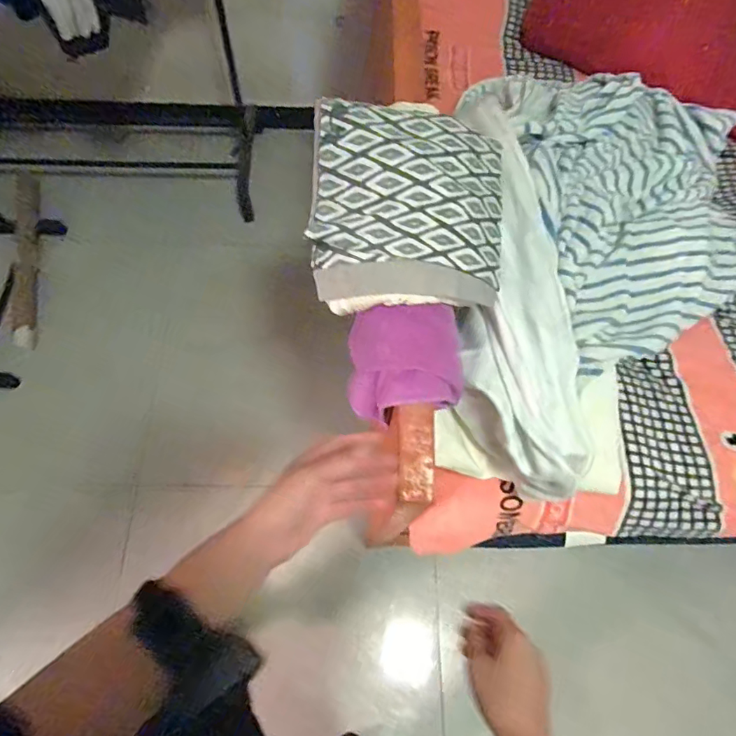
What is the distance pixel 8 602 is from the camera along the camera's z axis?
1352 millimetres

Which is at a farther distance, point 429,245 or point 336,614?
point 336,614

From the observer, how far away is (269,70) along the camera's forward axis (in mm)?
1619

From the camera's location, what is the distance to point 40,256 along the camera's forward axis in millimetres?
1556

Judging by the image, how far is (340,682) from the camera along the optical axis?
1.168 metres

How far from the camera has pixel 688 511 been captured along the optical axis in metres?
0.757

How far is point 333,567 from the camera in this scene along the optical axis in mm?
1252

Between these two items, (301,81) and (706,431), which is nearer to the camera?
(706,431)

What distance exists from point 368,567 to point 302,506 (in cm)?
93.7

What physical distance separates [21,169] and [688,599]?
2339 mm

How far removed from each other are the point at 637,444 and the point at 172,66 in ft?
5.395

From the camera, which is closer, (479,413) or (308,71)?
(479,413)

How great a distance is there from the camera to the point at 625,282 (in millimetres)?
804

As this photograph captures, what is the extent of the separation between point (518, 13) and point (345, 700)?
1726 mm

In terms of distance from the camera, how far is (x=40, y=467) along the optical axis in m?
1.460

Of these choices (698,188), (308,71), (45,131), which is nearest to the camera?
(698,188)

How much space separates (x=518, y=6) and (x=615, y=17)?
0.768 ft

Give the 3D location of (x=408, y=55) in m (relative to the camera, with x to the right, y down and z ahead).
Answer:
(0.094, -0.718, 1.131)

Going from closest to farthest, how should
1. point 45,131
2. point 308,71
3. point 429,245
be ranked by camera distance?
point 429,245 < point 45,131 < point 308,71

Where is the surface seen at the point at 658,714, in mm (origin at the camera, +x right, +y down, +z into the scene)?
(759, 905, 1285)

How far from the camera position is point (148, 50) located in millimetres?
1466

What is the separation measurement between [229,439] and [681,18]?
1.794m

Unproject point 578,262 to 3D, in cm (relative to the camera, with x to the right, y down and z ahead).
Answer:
(33.4, -16.7, 77.9)
